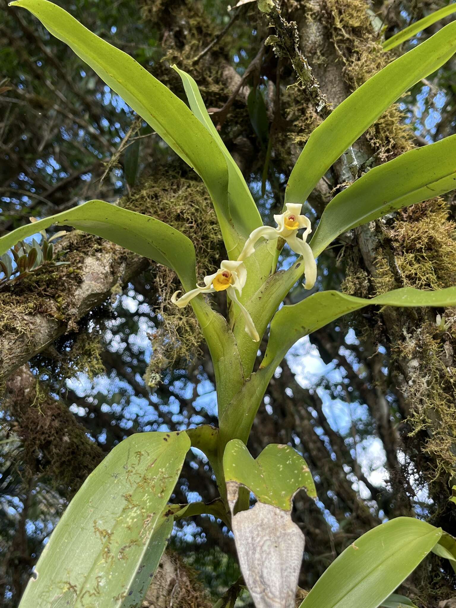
Comparing the curled white petal at (246, 315) and point (217, 162), the more distant object is point (217, 162).
Between point (58, 366) and the white orchid flower at (222, 283), the one that lies farther from the camera is point (58, 366).
From where the picture was taken, point (418, 265) is about 38.1 cm away.
The estimated distance from the curled white petal at (246, 315) to the white orchid flower at (222, 283) is 2.0 cm.
The segment joining point (0, 296) and point (58, 366) has a length of 6.9 cm.
The distance separating point (217, 162) and point (418, 265) is roughly 15.6 cm.
